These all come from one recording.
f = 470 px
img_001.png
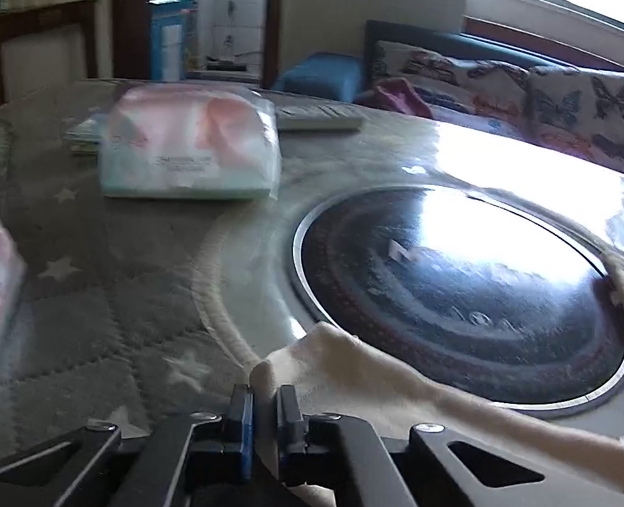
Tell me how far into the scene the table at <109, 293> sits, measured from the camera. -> 22.4 cm
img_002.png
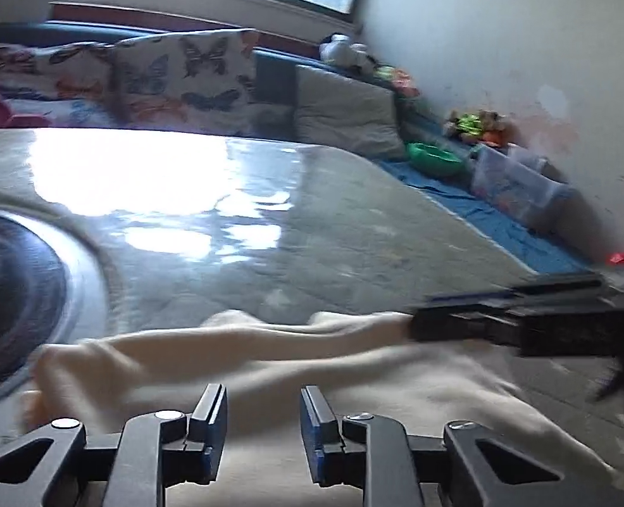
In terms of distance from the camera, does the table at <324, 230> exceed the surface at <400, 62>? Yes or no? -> no
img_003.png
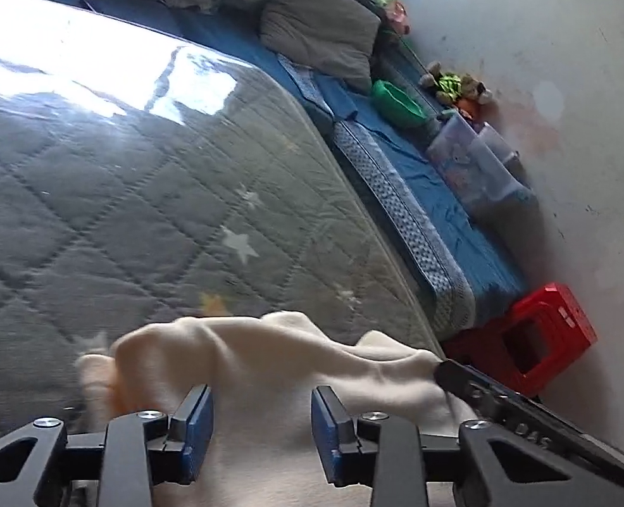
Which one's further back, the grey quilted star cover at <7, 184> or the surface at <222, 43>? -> the surface at <222, 43>
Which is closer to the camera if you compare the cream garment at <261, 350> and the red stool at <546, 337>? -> the cream garment
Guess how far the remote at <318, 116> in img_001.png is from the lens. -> 47.1 cm
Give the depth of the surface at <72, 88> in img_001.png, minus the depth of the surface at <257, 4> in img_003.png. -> -118.4 cm
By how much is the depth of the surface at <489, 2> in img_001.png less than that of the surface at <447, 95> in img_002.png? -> 36.9 cm
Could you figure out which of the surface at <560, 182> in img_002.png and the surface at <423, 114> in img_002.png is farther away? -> the surface at <423, 114> in img_002.png
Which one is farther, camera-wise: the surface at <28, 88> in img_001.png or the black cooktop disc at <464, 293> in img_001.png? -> the surface at <28, 88> in img_001.png
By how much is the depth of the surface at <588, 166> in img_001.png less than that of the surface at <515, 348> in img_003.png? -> 108.0 cm
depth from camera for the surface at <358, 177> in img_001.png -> 38.4 cm
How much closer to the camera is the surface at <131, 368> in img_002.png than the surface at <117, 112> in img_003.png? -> 12.1 cm
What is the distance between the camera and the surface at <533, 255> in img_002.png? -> 162.0 cm
